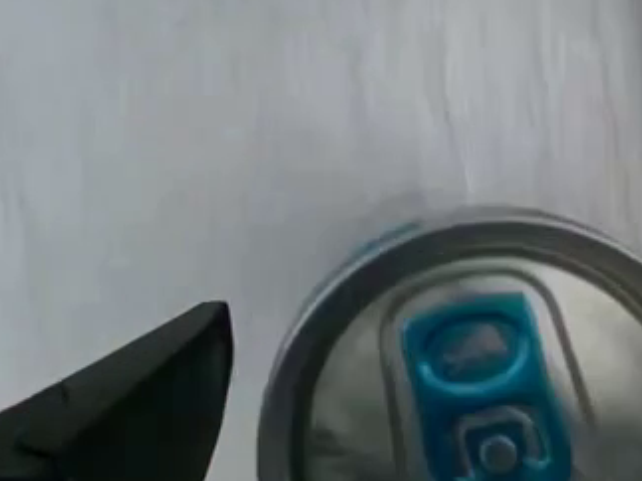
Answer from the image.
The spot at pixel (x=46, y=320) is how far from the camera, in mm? about 219 millimeters
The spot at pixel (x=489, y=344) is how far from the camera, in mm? about 69 millimeters
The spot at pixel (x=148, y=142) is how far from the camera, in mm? about 209 millimeters
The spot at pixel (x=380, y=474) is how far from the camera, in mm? about 70 millimeters
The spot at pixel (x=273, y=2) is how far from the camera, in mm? about 201 millimeters
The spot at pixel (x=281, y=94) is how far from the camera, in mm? about 203 millimeters
